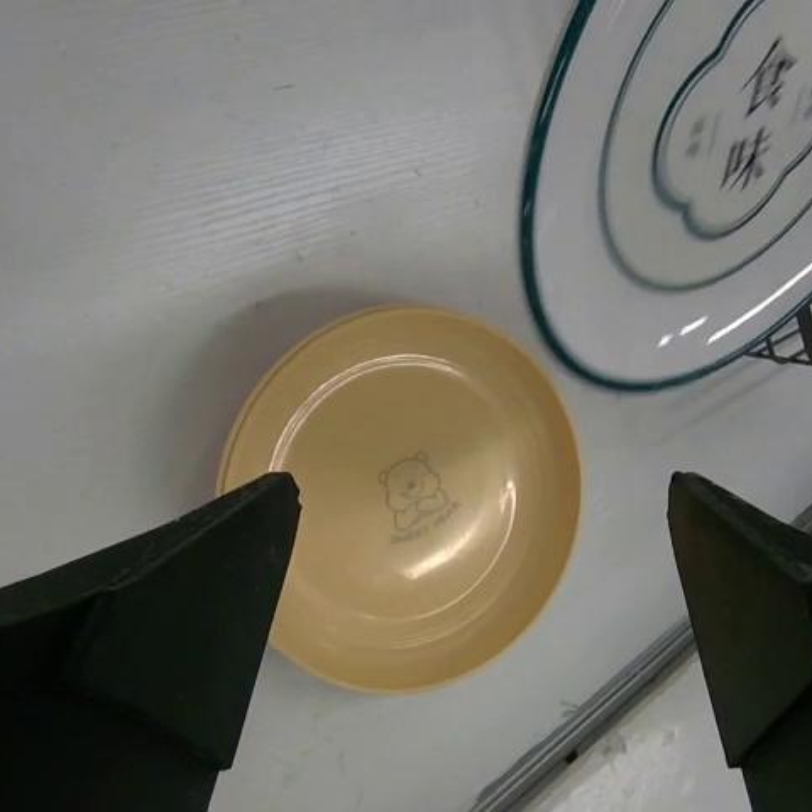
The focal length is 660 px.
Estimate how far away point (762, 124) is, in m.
0.196
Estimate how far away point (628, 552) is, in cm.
47.4
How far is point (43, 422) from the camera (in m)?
0.289
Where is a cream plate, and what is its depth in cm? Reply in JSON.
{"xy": [719, 151], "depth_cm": 19.1}
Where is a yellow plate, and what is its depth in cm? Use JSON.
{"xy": [422, 435], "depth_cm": 36.4}
